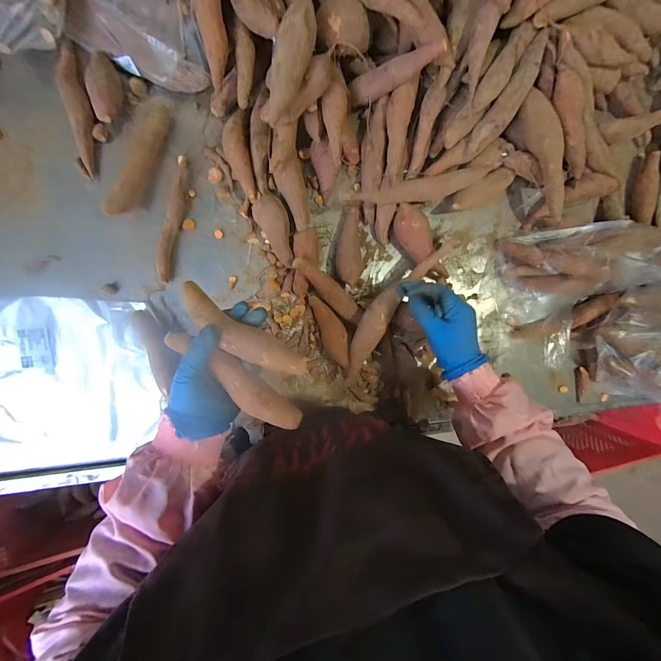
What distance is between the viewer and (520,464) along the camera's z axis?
13.27 inches

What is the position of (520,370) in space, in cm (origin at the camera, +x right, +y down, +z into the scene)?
(32.7, 6.9, 53.7)

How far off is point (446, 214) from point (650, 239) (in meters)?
0.309

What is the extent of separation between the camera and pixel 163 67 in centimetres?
39.1

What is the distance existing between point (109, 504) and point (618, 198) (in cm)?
83.1

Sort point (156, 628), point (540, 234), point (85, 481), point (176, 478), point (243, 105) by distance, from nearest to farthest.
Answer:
point (156, 628) < point (176, 478) < point (243, 105) < point (85, 481) < point (540, 234)

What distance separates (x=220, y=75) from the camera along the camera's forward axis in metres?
0.393

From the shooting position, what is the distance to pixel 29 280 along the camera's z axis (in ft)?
1.442

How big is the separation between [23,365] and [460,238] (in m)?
0.684

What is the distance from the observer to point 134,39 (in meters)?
0.386

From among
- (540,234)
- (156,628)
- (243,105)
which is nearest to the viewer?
(156,628)

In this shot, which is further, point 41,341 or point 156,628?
point 41,341

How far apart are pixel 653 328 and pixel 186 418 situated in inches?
25.84

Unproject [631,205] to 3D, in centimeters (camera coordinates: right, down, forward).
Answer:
(54.5, -22.6, 56.2)

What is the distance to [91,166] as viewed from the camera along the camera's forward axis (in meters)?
0.438

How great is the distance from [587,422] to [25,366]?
1.983m

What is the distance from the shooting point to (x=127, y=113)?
443mm

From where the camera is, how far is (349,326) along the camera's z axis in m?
0.482

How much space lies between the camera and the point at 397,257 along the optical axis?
1.663 ft

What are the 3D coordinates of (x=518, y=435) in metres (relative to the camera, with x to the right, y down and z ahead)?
(0.203, 0.114, 0.336)

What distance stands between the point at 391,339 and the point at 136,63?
0.518 metres

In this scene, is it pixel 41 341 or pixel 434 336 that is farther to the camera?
pixel 41 341

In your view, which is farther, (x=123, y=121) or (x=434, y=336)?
(x=123, y=121)
